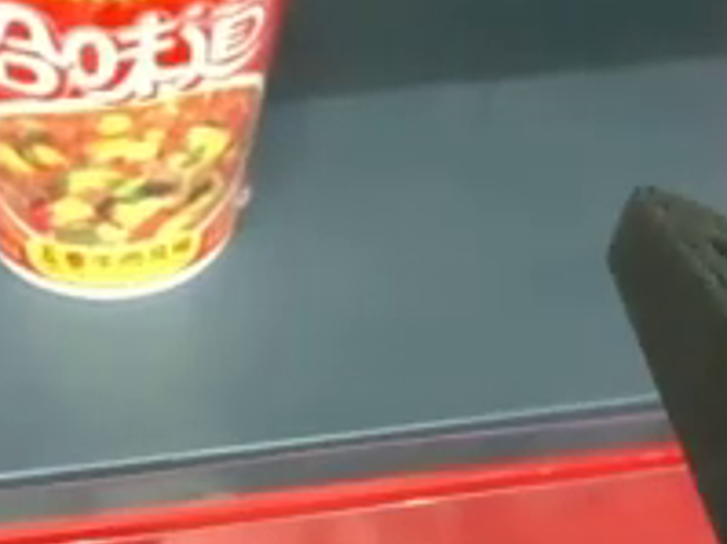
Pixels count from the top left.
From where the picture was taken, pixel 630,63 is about 39.5 cm away.
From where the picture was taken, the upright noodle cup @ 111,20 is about 22.5 cm away.
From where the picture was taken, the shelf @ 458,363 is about 29.3 cm away.
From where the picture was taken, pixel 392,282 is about 31.0 cm away.
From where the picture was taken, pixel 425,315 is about 30.3 cm away.
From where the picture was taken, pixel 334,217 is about 32.5 cm away.
